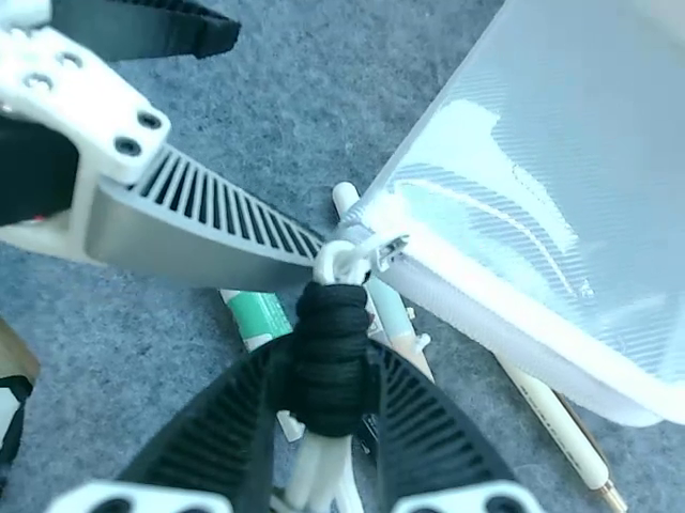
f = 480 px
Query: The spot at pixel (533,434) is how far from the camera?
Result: 192 millimetres
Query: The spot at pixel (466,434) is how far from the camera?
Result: 90 millimetres
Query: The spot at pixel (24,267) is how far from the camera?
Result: 202 millimetres
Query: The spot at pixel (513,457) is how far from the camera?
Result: 191 millimetres
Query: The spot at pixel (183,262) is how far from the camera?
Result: 108 millimetres
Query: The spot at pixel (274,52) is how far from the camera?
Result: 232 millimetres
